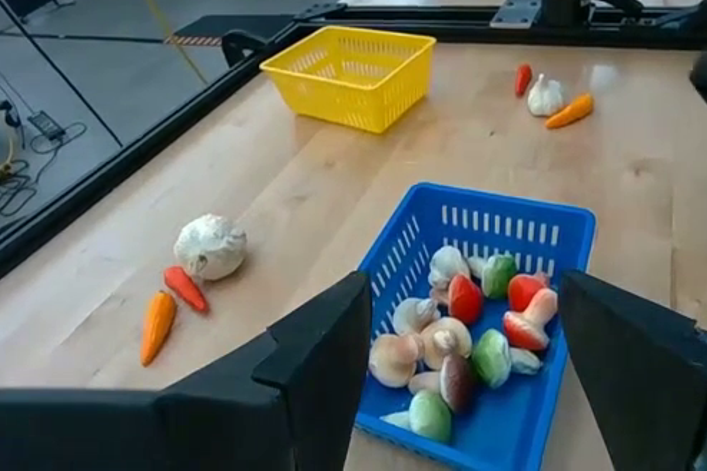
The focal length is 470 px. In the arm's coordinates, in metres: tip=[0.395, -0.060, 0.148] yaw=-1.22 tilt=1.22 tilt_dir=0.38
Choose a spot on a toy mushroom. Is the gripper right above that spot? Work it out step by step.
Toy mushroom: pixel (524, 325)
Spot straight below the gripper: below the image
Offset right in the image ≈ 0.033 m
Offset up in the image ≈ 0.082 m
Image right, in the arm's axes = (cos(yaw), sin(yaw)) = (cos(-1.22), sin(-1.22)) = (0.344, -0.939)
Image up, in the arm's axes = (-sin(yaw), cos(yaw)) = (0.939, 0.344)
Move = offset right × image right + offset up × image up = 0.033 × (0.344, -0.939) + 0.082 × (0.939, 0.344) = (0.088, -0.003) m
New position = tip + move = (0.395, -0.060) + (0.088, -0.003) = (0.483, -0.063) m
Length of the move = √(0.088² + (-0.003)²) = 0.088 m
Lined up (within 0.02 m)? 0.088 ≥ 0.02, so no
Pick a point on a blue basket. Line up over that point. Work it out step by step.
Blue basket: pixel (485, 222)
Spot straight below the gripper: below the image
Offset right in the image ≈ 0.019 m
Offset up in the image ≈ 0.148 m
Image right, in the arm's axes = (cos(yaw), sin(yaw)) = (cos(-1.22), sin(-1.22)) = (0.344, -0.939)
Image up, in the arm's axes = (-sin(yaw), cos(yaw)) = (0.939, 0.344)
Move = offset right × image right + offset up × image up = 0.019 × (0.344, -0.939) + 0.148 × (0.939, 0.344) = (0.146, 0.033) m
New position = tip + move = (0.395, -0.060) + (0.146, 0.033) = (0.541, -0.027) m
Length of the move = √(0.146² + 0.033²) = 0.150 m
Lined up before the move (within 0.02 m)? 0.150 ≥ 0.02, so no
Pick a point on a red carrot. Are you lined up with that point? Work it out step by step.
Red carrot: pixel (178, 279)
Spot straight below the gripper: below the image
Offset right in the image ≈ -0.197 m
Offset up in the image ≈ 0.150 m
Image right, in the arm's axes = (cos(yaw), sin(yaw)) = (cos(-1.22), sin(-1.22)) = (0.344, -0.939)
Image up, in the arm's axes = (-sin(yaw), cos(yaw)) = (0.939, 0.344)
Move = offset right × image right + offset up × image up = -0.197 × (0.344, -0.939) + 0.150 × (0.939, 0.344) = (0.073, 0.237) m
New position = tip + move = (0.395, -0.060) + (0.073, 0.237) = (0.468, 0.177) m
Length of the move = √(0.073² + 0.237²) = 0.248 m
Lined up (within 0.02 m)? 0.248 ≥ 0.02, so no
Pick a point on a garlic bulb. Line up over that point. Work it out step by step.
Garlic bulb: pixel (209, 248)
Spot straight below the gripper: below the image
Offset right in the image ≈ -0.168 m
Offset up in the image ≈ 0.157 m
Image right, in the arm's axes = (cos(yaw), sin(yaw)) = (cos(-1.22), sin(-1.22)) = (0.344, -0.939)
Image up, in the arm's axes = (-sin(yaw), cos(yaw)) = (0.939, 0.344)
Move = offset right × image right + offset up × image up = -0.168 × (0.344, -0.939) + 0.157 × (0.939, 0.344) = (0.090, 0.212) m
New position = tip + move = (0.395, -0.060) + (0.090, 0.212) = (0.485, 0.152) m
Length of the move = √(0.090² + 0.212²) = 0.230 m
Lined up before the move (within 0.02 m)? 0.230 ≥ 0.02, so no
